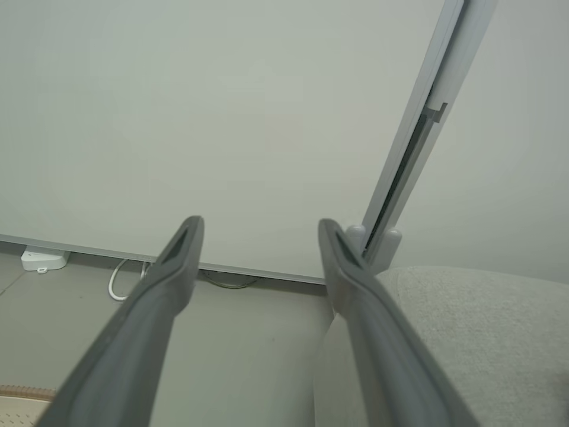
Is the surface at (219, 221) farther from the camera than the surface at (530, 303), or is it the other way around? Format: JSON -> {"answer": "surface at (219, 221)"}
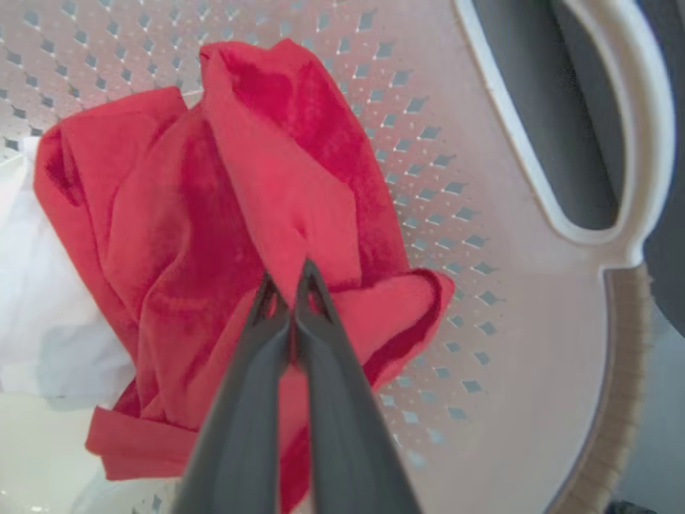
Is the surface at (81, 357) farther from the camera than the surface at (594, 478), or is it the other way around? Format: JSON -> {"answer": "surface at (81, 357)"}
